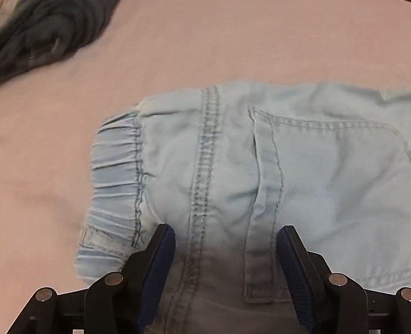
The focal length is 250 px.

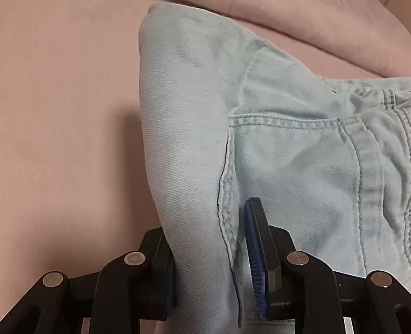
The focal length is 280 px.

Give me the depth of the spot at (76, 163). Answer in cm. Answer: ~20.1 centimeters
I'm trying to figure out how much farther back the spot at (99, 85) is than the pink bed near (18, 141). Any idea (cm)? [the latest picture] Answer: ~5.8 centimeters
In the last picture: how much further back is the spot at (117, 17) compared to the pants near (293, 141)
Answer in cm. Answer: ~16.0 centimeters
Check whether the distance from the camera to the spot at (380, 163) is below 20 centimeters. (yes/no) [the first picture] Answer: Yes
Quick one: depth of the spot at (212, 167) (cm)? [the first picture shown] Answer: ~12.2 centimeters
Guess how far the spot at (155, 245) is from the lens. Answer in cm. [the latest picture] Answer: ~9.2 centimeters
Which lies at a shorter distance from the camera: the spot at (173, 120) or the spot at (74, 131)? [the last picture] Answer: The spot at (173, 120)
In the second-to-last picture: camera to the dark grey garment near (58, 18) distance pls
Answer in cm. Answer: ~20.7 centimeters
